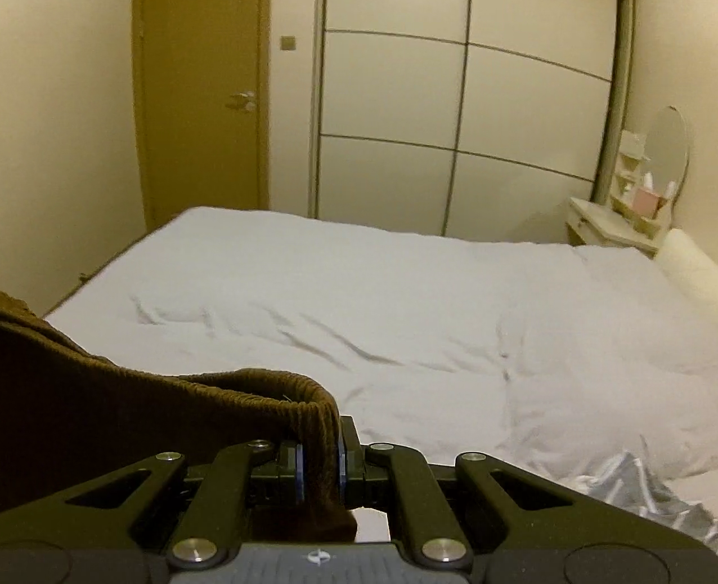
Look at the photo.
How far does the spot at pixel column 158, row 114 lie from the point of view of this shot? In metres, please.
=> 2.35 meters
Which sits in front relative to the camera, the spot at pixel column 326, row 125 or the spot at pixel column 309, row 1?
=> the spot at pixel column 309, row 1
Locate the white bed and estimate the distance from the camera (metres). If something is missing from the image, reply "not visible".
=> column 409, row 311, 1.12 meters
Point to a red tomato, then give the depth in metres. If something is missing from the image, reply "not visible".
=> not visible
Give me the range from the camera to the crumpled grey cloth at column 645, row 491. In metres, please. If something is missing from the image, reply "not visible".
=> 0.56 meters
